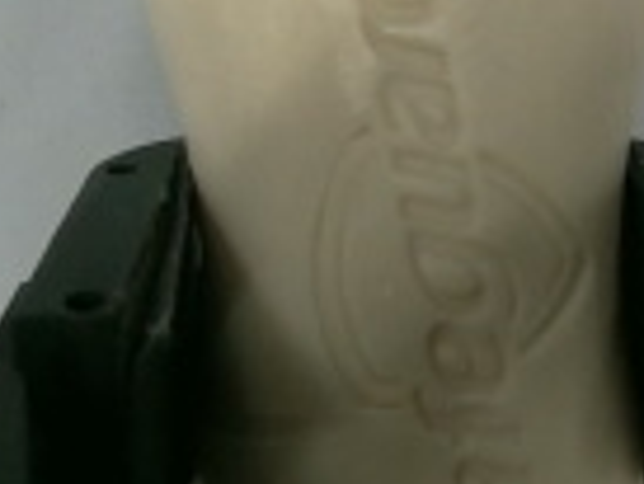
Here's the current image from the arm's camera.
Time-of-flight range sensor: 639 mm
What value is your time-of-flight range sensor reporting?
639 mm
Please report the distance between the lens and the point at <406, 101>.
0.084m.
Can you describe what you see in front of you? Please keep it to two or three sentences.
A smooth, cream-coloured object with raised or pressed lettering and a rounded, pointed outline fills most of my view, and it looks like a bar of soap. Black gripper fingers are on either side of it. The plain background is light grey, and the picture is rather blurry.
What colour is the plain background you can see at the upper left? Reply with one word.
Grey
